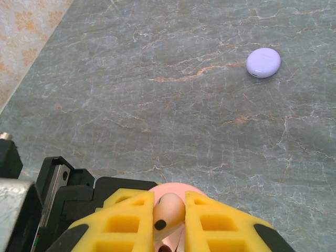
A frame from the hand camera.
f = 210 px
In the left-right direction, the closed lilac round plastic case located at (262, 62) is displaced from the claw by 141mm to the right.
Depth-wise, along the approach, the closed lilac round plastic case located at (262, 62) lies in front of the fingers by 253mm.
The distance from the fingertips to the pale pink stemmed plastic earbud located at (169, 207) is 12mm.
